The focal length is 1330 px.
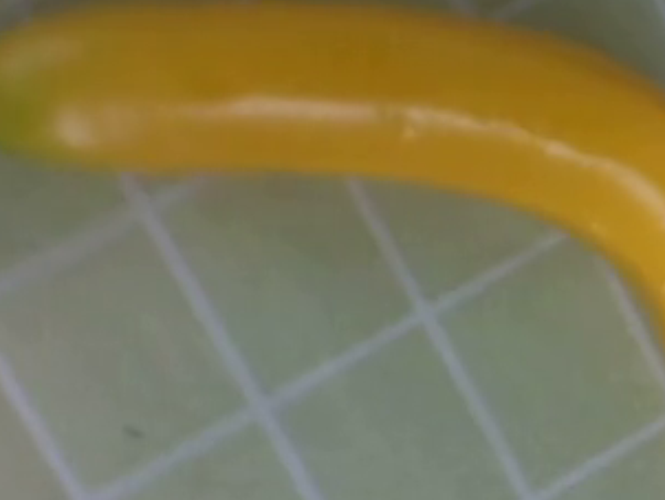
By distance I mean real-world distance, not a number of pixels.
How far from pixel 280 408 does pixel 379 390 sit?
0.02m

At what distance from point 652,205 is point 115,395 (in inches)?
4.55

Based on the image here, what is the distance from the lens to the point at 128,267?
0.27m

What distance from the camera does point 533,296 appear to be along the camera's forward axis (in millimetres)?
293

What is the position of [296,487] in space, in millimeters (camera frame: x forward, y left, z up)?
(278, 8, -50)

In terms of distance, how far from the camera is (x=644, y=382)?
0.30 m

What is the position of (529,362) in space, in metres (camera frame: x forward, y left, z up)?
(0.293, -0.043, -0.025)

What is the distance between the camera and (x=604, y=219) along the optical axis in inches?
10.77

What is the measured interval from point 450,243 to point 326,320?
0.106 feet

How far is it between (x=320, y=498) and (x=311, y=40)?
0.09 meters

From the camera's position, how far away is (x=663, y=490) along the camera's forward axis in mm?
295

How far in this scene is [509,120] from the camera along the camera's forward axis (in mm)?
265

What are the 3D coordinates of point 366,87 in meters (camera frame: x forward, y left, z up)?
(0.259, -0.007, 0.031)

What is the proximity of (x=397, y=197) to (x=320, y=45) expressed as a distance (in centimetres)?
4.2

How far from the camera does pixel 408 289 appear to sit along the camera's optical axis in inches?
11.27

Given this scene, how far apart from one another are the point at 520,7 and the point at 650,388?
0.292 ft

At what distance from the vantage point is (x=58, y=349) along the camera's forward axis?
27.0cm

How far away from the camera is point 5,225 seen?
0.27m
